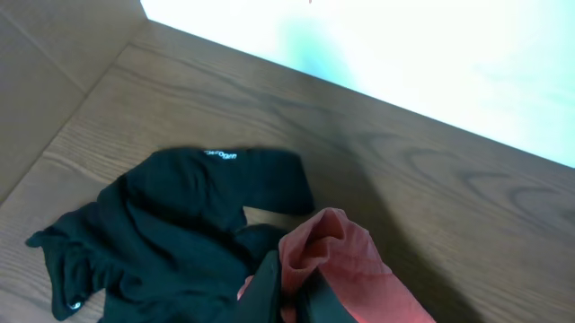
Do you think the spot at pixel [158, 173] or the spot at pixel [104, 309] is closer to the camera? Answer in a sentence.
Of the spot at pixel [158, 173] and the spot at pixel [104, 309], the one in front from the camera's view is the spot at pixel [104, 309].

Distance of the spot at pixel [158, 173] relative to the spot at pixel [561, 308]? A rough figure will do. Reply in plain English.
Straight-line distance, the spot at pixel [561, 308] to the spot at pixel [158, 173]: 27 inches.

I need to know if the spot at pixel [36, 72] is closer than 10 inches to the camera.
No.

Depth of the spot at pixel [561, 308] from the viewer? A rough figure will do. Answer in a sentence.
The spot at pixel [561, 308] lies at roughly 18 inches from the camera.

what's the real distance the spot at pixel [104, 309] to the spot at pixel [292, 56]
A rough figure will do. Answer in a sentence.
In the real scene, the spot at pixel [104, 309] and the spot at pixel [292, 56] are separated by 21 inches, point to point.

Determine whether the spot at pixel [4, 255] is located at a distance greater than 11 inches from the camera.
Yes.

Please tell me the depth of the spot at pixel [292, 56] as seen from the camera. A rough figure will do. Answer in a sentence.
From where the picture was taken, the spot at pixel [292, 56] is about 23 inches away.

